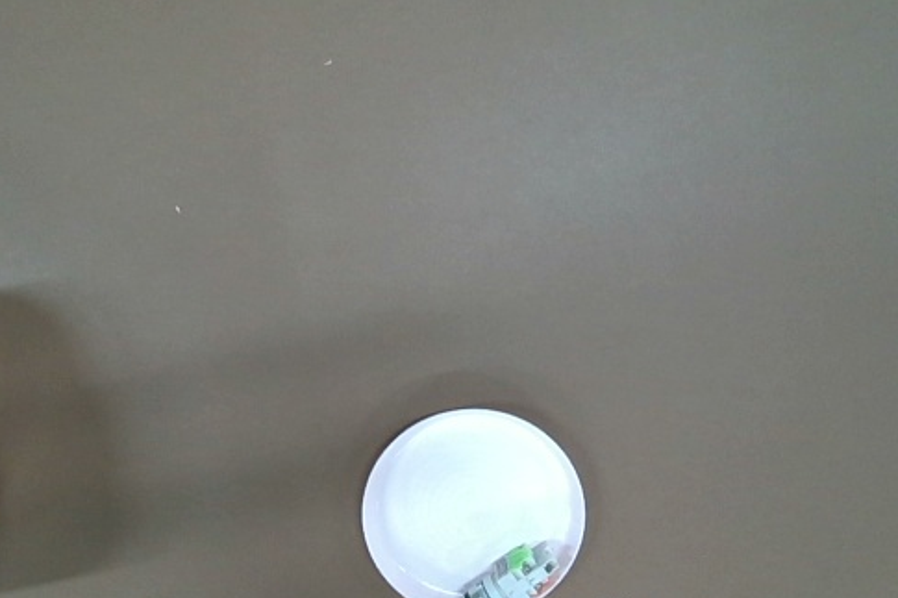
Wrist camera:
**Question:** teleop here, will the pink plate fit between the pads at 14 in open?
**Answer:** Yes.

